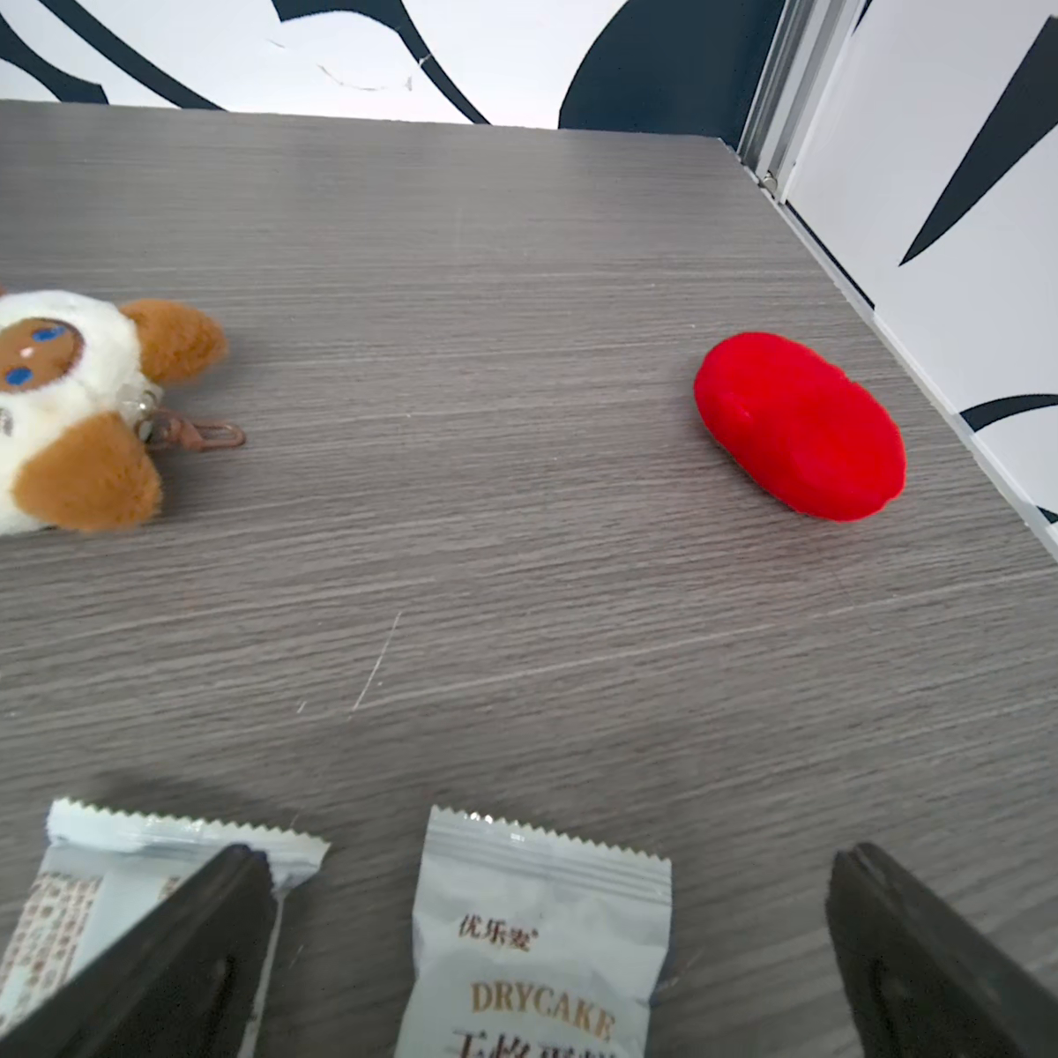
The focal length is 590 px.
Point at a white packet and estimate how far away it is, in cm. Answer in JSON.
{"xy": [538, 953], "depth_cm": 12.1}
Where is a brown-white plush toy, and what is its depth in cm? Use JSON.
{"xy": [3, 413], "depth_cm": 14.6}
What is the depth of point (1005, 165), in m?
0.300
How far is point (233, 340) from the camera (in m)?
0.227
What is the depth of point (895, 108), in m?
0.359
